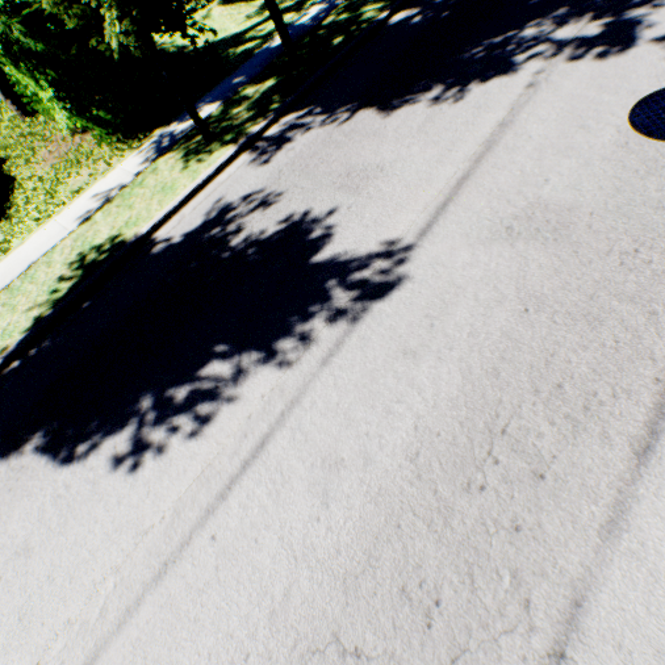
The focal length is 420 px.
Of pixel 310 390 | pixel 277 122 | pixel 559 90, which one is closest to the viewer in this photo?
pixel 310 390

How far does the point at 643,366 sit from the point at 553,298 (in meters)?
0.91

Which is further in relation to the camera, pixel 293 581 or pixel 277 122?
pixel 277 122

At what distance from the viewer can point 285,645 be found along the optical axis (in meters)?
3.16

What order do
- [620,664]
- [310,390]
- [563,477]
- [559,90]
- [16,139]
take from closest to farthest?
[620,664] → [563,477] → [310,390] → [559,90] → [16,139]

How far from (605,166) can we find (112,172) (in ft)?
31.1

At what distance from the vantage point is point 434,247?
4793mm

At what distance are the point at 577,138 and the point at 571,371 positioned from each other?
10.4 ft

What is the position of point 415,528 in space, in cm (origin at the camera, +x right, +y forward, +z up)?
(64, 327, -149)

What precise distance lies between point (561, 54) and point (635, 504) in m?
6.24

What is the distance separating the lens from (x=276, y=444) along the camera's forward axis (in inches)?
162

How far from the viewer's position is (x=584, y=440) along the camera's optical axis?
125 inches

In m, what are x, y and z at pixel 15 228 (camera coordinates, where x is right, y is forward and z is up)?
(-7.40, 9.80, 2.46)

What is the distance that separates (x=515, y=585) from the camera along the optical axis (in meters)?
2.87

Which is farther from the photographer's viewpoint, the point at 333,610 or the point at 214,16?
the point at 214,16

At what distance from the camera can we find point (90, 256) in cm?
746

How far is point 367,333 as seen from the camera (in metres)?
4.46

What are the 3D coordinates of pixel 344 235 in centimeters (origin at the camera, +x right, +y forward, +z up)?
(17, 547, 128)

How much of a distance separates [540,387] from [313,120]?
6365mm

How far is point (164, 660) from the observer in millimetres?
3408

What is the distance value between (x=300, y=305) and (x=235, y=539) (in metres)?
2.54

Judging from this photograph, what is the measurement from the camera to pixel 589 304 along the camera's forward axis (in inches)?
148

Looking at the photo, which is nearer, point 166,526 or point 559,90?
point 166,526
